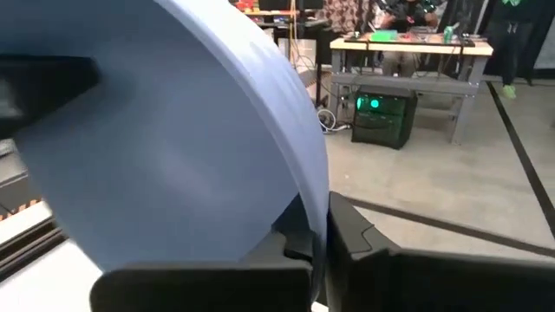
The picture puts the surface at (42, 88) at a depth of 12.4 centimeters.
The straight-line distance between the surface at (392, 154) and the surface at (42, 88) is 250.5 centimeters.
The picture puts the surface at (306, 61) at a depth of 306.8 centimeters.
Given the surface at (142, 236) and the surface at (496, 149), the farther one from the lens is the surface at (496, 149).
